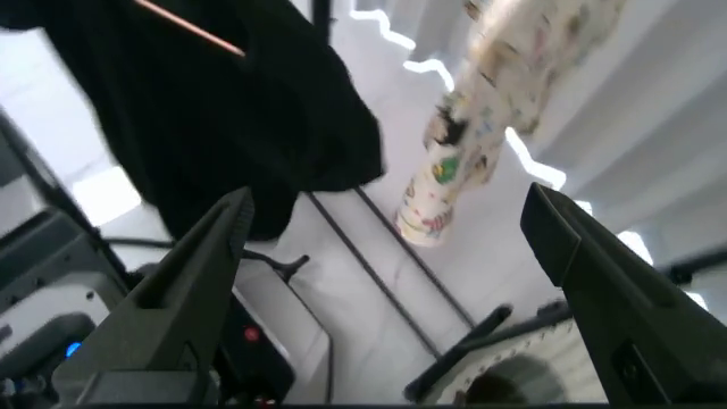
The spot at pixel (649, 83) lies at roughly 90.9 cm from the camera.
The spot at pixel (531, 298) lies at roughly 114.9 cm from the camera.
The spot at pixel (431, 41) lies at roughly 139.8 cm from the camera.
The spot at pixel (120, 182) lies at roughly 113.7 cm from the camera.
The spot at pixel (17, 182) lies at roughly 38.9 cm from the camera.
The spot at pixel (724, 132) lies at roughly 83.2 cm from the camera.
